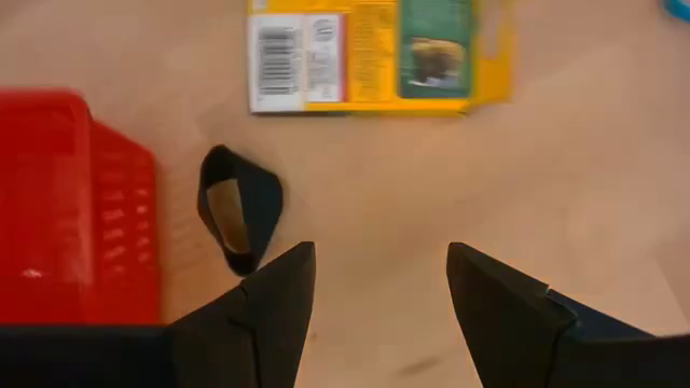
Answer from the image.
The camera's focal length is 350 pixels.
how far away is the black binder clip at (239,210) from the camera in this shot 16.3 cm.
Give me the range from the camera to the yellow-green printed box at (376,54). 15.2 cm.
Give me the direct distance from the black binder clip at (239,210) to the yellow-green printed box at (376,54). 9.4 cm.
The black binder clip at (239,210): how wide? 3.8 cm.
